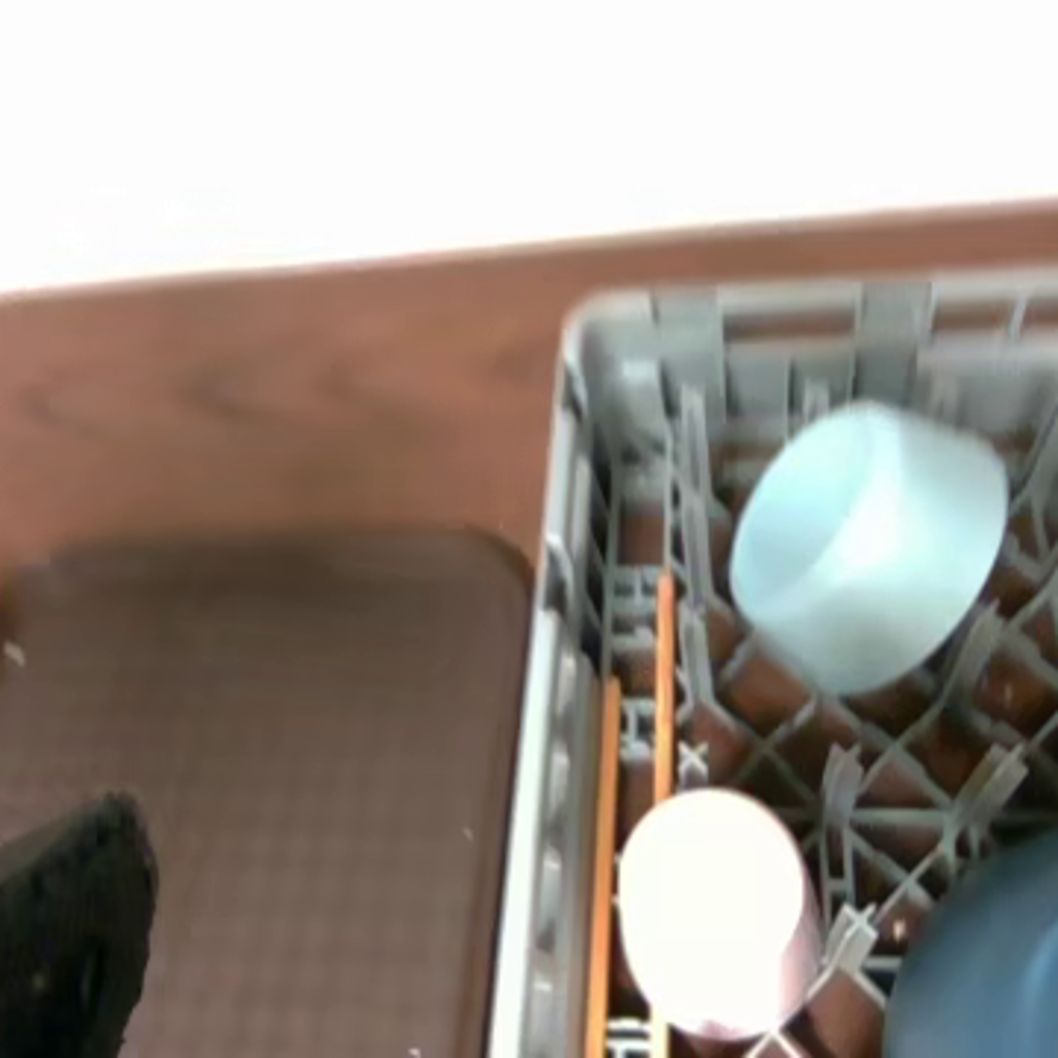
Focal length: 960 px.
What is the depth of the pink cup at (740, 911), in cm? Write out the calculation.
Real span ≈ 6.0 cm
Edge pixels: (620, 926), (815, 902)
Span in the image = √((815 − 620)² + (926 − 902)²) = 196 px
Depth = focal length × real span ÷ span in the image = 960 × 6.0 ÷ 196 = 29.4 cm
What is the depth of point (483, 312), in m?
0.590
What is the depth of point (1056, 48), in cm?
49.6
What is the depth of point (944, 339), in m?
0.441
